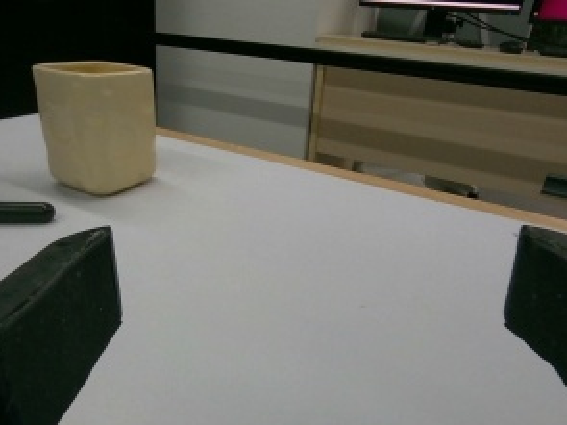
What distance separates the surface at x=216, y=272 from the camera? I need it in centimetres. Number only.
29.0

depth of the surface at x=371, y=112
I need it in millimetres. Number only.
1511

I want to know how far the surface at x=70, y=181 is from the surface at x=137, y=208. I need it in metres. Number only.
0.076

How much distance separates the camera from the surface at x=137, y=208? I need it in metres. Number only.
0.372

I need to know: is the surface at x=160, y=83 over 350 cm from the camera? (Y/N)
N

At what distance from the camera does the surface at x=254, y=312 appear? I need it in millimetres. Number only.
253

